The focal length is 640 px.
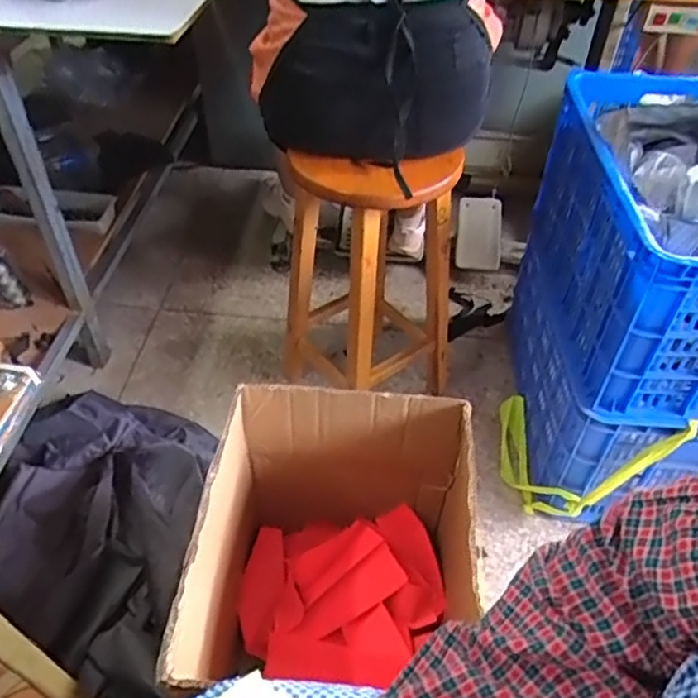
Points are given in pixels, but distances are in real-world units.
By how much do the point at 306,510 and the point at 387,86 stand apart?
0.683 meters

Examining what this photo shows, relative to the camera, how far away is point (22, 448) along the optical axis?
1255 millimetres

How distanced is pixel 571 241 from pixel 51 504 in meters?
1.040

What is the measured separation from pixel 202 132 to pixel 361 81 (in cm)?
143.6

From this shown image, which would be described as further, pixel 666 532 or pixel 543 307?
pixel 543 307

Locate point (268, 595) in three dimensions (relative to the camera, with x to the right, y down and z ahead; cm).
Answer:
(-13.2, 40.4, 104.6)

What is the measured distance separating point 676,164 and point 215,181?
1.397 meters

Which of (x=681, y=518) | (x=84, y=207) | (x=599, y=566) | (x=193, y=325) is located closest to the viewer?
(x=681, y=518)

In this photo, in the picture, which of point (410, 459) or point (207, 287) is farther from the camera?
point (207, 287)

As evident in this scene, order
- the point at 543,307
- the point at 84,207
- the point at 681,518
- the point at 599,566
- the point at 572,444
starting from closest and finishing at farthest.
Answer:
the point at 681,518 → the point at 599,566 → the point at 572,444 → the point at 543,307 → the point at 84,207

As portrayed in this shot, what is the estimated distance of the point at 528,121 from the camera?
202.0cm

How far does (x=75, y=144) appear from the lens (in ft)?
5.263

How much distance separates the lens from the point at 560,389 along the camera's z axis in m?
1.102

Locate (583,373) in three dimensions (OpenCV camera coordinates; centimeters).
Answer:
(37.2, 3.9, 101.1)

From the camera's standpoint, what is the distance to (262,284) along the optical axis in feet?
5.498

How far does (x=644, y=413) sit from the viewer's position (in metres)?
0.984

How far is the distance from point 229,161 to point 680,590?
7.225 feet

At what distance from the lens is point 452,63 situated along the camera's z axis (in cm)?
93.1

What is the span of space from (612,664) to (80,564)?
972 millimetres

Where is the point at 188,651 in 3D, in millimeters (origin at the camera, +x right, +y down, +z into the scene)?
(-210, 397, 836)

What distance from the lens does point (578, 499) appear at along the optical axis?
3.589ft

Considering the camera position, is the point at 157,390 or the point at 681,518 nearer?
the point at 681,518

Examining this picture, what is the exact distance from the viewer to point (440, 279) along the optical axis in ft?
4.042
